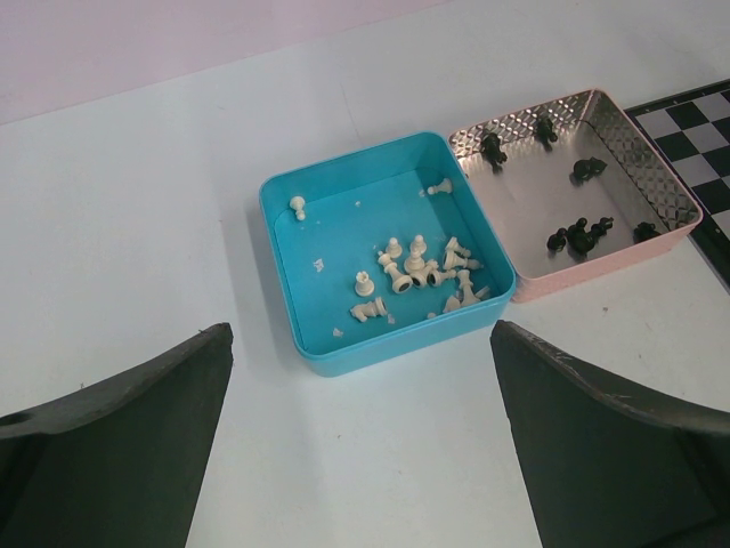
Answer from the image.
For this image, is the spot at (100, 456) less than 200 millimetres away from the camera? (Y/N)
Y
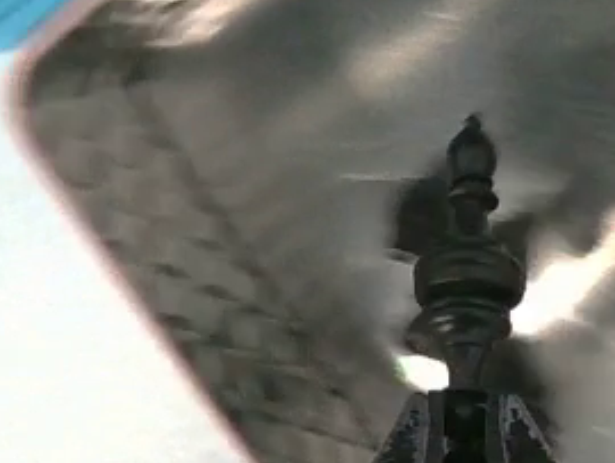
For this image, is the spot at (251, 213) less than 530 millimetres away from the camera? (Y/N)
Y
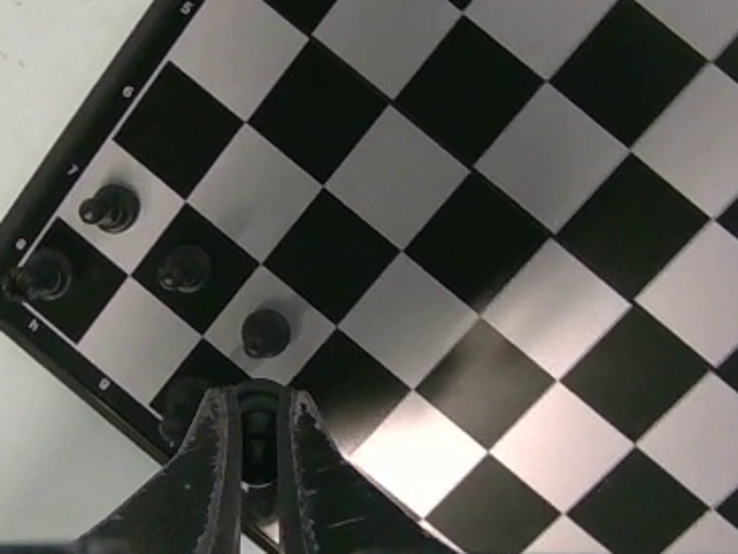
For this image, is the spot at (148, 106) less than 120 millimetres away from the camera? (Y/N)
N
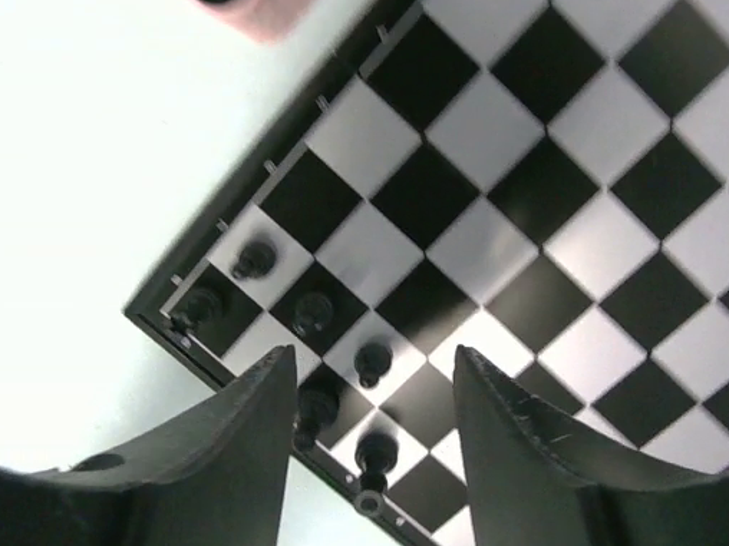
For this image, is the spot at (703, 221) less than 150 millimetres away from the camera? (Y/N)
N
